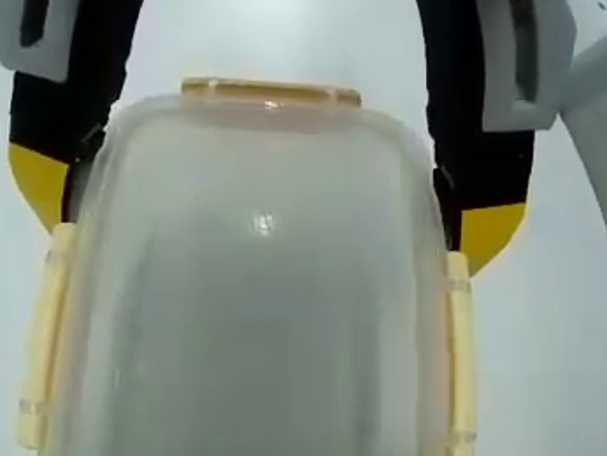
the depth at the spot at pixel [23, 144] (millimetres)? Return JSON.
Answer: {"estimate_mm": 83}
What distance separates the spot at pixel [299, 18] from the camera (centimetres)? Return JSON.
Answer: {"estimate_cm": 27.2}
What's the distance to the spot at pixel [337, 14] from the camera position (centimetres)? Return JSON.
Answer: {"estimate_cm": 28.5}
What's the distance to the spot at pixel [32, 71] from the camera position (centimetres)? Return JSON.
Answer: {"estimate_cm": 6.9}
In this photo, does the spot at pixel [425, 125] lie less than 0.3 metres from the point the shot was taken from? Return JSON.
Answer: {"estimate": true}
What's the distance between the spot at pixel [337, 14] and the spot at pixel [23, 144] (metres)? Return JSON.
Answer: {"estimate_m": 0.280}
